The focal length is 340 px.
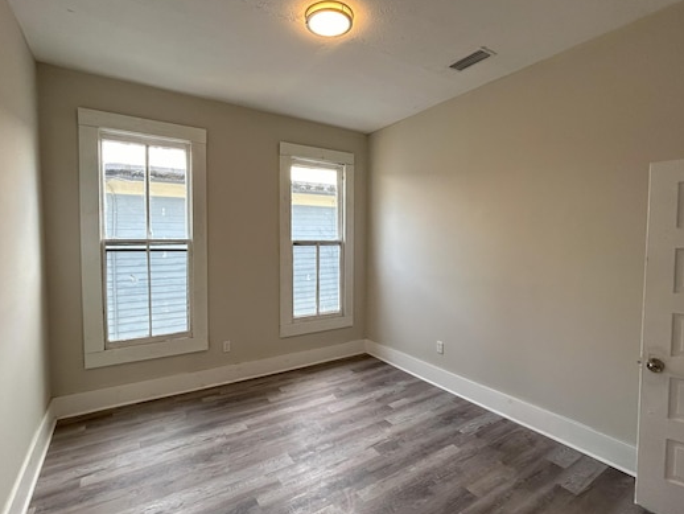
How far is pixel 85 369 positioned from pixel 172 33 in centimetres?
266

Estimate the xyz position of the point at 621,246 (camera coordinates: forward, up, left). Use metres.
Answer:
(2.16, 0.07, -1.78)

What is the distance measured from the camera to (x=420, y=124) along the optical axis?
355cm

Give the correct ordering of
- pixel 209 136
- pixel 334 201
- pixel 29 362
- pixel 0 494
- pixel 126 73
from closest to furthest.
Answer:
1. pixel 0 494
2. pixel 29 362
3. pixel 126 73
4. pixel 209 136
5. pixel 334 201

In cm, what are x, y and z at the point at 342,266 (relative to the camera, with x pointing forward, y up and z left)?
(423, -11, -1)

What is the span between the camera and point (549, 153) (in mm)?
2494

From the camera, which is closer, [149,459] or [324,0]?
[324,0]

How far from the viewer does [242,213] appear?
345 centimetres

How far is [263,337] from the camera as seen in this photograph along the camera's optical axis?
365 centimetres

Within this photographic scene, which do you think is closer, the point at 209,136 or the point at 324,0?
the point at 324,0

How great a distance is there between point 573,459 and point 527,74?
2775 millimetres

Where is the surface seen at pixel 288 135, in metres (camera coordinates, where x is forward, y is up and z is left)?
(3.69, 1.33, 0.59)

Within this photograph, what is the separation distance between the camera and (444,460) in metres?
2.26

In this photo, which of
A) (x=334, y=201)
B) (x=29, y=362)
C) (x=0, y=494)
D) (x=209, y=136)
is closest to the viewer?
(x=0, y=494)

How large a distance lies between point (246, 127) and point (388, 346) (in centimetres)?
291

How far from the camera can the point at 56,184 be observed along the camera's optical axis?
263 cm

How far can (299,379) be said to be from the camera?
3525mm

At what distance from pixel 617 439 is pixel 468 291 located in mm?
1407

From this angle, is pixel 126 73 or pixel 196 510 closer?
pixel 196 510

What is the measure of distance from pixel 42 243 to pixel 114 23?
1.65 m

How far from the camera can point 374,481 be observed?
80.8 inches

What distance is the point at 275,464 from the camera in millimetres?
2205

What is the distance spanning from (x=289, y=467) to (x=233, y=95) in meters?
3.09
